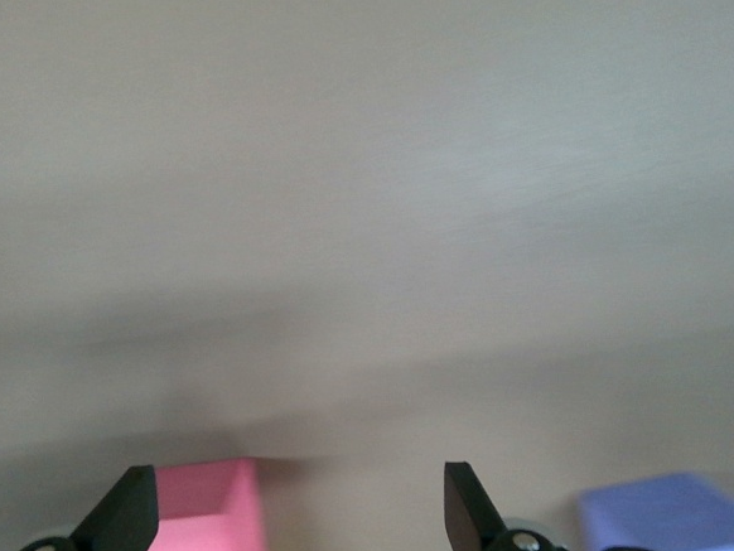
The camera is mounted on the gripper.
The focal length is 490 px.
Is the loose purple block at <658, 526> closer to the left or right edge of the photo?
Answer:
right
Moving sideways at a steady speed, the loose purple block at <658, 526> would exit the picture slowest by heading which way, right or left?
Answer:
left
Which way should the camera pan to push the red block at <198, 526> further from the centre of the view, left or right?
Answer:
right
